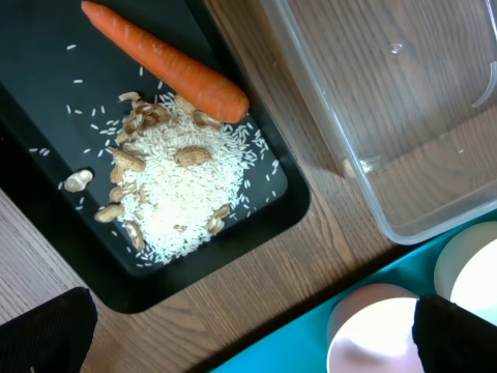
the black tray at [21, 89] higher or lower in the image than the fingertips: higher
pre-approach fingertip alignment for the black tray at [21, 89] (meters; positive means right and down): -0.177, -0.028
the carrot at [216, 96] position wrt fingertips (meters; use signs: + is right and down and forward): -0.027, -0.025, 0.171
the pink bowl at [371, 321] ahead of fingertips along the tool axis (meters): 0.167
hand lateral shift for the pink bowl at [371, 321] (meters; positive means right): 0.114
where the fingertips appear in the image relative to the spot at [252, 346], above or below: above
